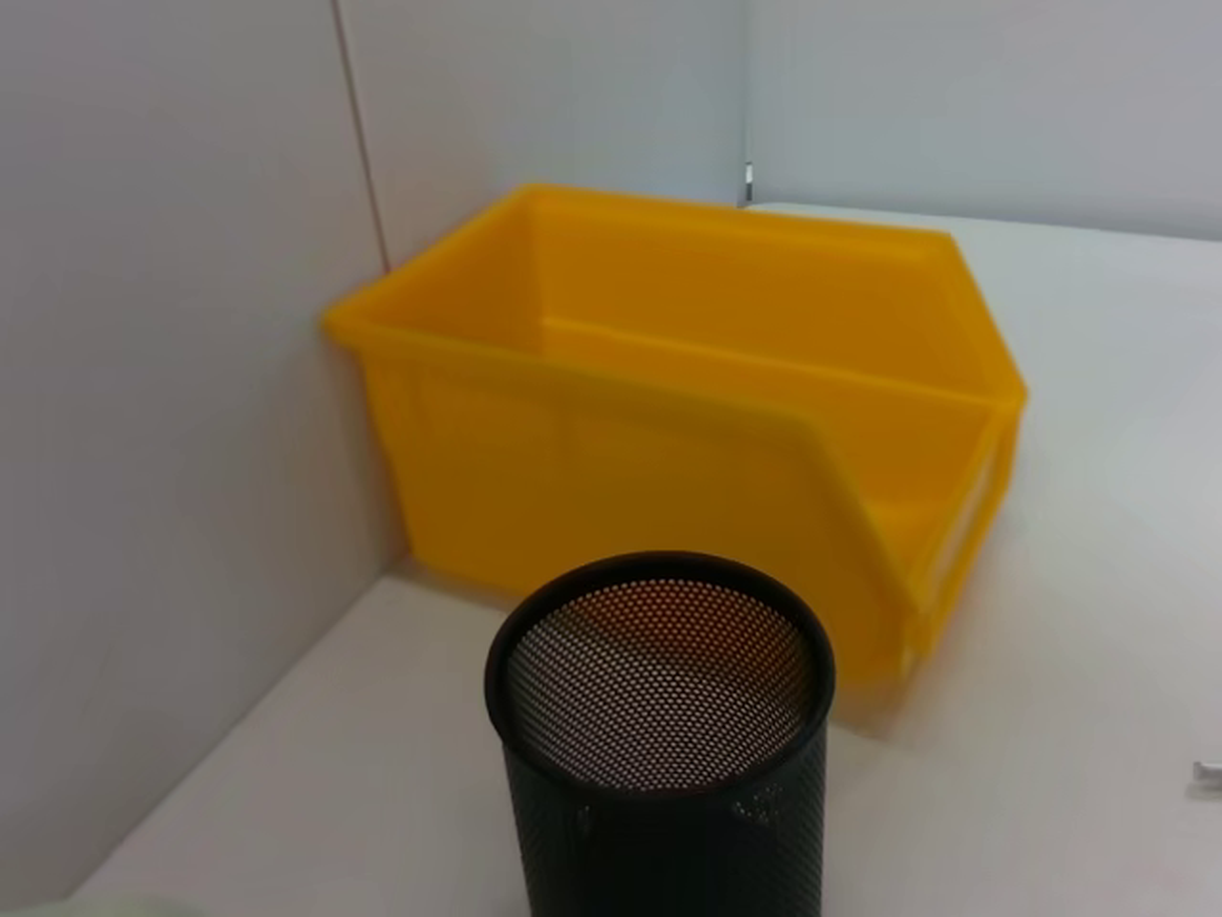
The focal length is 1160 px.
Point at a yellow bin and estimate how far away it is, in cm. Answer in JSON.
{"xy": [608, 373], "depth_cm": 36.4}
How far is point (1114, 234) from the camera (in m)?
0.706
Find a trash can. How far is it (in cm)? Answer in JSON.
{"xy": [659, 686], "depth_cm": 33.2}
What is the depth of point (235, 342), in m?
0.380
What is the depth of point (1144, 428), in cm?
52.9
